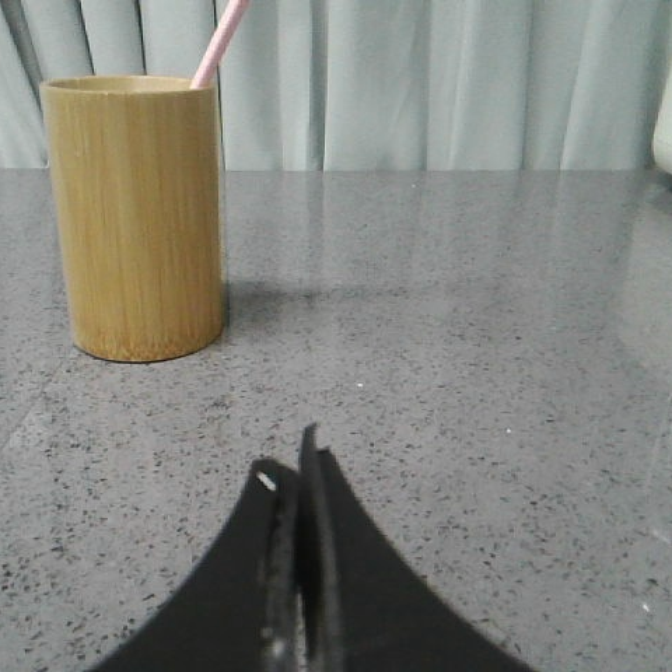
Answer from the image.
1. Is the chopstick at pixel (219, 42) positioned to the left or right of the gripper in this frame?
left
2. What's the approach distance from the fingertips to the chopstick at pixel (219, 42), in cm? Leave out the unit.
25.1
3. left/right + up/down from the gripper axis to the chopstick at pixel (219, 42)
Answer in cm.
3.5 to the left / 7.9 up
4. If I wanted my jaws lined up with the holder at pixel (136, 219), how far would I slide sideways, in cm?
7.1 to the left
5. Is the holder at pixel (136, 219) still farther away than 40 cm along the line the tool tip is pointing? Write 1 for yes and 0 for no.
0
